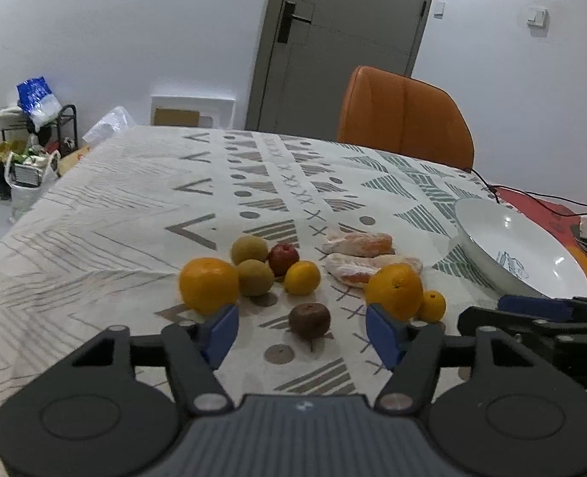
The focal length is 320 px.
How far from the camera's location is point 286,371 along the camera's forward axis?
17.0 cm

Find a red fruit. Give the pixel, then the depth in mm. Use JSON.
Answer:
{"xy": [283, 258], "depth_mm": 232}

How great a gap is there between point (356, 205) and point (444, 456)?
31.2cm

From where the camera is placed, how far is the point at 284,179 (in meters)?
0.37

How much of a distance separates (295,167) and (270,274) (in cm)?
22.4

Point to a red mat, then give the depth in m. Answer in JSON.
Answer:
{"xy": [536, 208], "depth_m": 0.571}

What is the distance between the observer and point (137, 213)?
257 mm

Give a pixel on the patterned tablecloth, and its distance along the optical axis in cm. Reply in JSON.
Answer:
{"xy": [115, 213], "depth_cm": 25.0}

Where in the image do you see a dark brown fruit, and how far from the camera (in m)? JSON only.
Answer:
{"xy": [309, 321], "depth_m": 0.187}

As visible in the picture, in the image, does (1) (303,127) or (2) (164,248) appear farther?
(1) (303,127)

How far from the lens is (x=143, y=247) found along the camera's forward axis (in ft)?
0.73

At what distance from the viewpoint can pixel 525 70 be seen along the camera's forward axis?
2.727ft

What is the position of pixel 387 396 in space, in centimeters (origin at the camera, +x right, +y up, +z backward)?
(2.0, -3.5, -6.1)

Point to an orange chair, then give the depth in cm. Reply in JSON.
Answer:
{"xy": [405, 115], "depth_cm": 81.2}

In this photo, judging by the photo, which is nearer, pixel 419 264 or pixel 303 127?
pixel 419 264

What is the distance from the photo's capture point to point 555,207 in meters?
0.64

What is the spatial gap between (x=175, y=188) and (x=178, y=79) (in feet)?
4.67

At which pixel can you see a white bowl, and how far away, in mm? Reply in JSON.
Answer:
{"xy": [521, 243], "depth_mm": 347}

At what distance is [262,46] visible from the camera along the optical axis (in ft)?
4.58

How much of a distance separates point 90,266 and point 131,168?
175 millimetres

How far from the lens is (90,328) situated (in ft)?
0.52

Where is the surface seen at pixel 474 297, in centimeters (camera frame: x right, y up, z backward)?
(16.5, -5.4, -25.4)
